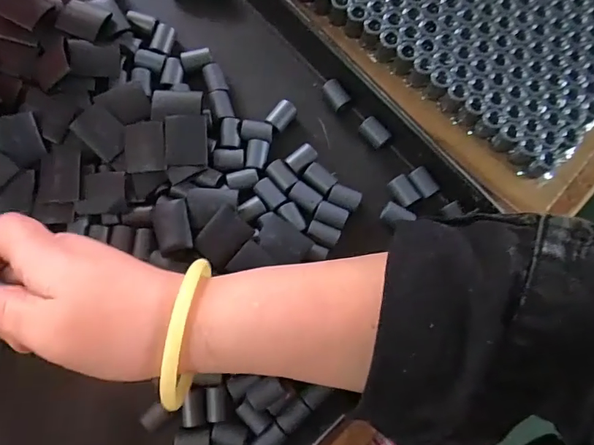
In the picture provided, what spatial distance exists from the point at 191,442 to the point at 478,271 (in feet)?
0.606

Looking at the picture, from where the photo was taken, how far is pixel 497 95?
30.0 centimetres

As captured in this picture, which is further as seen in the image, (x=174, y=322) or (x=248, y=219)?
(x=248, y=219)

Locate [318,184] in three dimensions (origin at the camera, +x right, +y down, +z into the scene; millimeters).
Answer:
(14, -24, 295)

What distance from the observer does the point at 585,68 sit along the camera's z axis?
0.998 feet

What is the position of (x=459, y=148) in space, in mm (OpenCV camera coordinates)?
(111, -51, 312)

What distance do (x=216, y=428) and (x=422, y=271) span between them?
0.153m

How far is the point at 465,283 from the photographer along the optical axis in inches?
8.02

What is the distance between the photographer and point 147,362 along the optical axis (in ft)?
0.630

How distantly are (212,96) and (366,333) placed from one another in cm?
18.9

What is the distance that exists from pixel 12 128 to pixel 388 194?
0.238m

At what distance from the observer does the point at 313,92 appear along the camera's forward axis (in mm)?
318

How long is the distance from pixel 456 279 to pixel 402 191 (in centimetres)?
10.4

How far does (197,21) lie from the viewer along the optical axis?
12.91 inches

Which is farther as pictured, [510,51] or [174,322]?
[510,51]

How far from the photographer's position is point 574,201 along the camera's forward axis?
1.065 feet

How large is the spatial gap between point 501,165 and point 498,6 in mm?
110

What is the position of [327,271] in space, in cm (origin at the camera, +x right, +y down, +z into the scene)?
(1.5, 2.3, 21.7)

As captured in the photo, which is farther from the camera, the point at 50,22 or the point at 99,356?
the point at 50,22

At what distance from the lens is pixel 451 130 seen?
31.4cm

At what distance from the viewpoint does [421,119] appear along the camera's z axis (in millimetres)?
320
